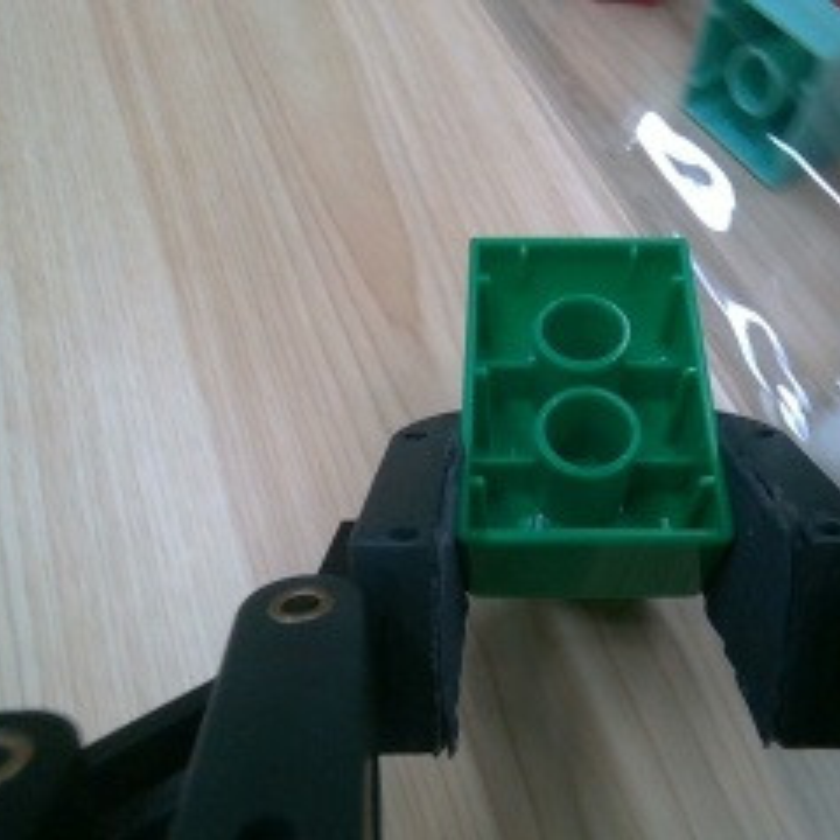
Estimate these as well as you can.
Q: How wide does the green plastic building brick near x=631, y=491 measure?
A: Close to 2.8 cm.
Q: What is the longest dimension of the green plastic building brick near x=631, y=491?
A: 4.4 cm end to end.
Q: how far away is the green plastic building brick near x=631, y=491 from the camera in this shot
A: 8.7 cm from the camera.
